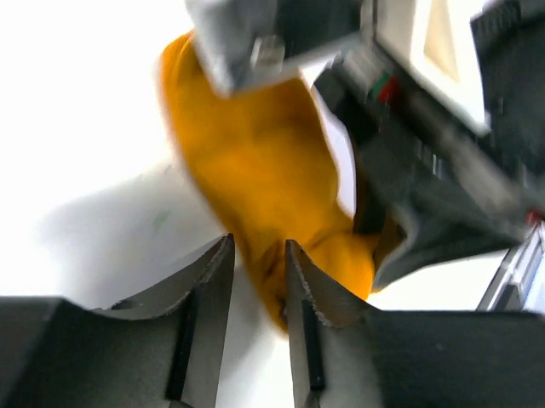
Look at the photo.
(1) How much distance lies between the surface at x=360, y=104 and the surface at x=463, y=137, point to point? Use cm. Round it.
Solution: around 4 cm
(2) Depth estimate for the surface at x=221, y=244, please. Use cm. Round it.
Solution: around 13 cm
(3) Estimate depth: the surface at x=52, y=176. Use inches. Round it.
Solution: around 4 in
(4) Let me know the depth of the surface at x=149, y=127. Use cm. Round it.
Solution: around 14 cm
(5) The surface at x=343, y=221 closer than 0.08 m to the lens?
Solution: no
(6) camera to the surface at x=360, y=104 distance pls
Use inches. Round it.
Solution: around 4 in
